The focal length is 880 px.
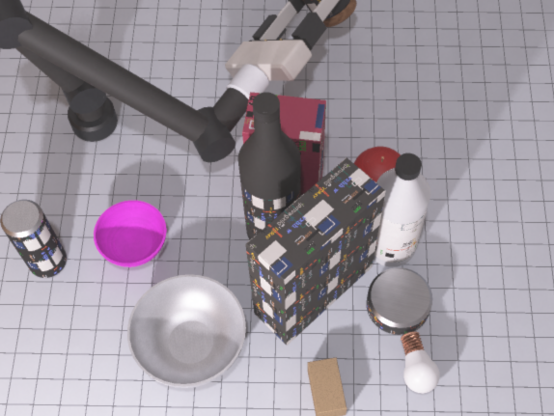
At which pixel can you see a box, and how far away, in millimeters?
(315, 250), 977 millimeters

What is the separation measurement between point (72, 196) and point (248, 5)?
42.4cm

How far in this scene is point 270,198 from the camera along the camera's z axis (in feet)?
3.541

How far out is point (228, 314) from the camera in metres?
1.152

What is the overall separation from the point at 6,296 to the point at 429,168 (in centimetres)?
61.8

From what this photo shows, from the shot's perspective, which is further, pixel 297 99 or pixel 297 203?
pixel 297 99

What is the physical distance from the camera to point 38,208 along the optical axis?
1.105m

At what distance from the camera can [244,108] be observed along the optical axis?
122.1cm

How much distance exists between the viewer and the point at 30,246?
111.5 cm

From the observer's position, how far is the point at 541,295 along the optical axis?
1.176 m

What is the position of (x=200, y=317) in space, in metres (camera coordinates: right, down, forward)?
(-0.102, 0.145, 1.168)

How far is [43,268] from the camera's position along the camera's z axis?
1.175 meters

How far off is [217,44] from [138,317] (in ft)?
1.560

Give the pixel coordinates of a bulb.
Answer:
(418, 365)

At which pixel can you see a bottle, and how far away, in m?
[401,211], 1.065 m

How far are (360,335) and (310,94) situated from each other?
391 mm

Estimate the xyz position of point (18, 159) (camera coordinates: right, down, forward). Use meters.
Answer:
(-0.376, -0.070, 1.295)

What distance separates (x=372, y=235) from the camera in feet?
3.598
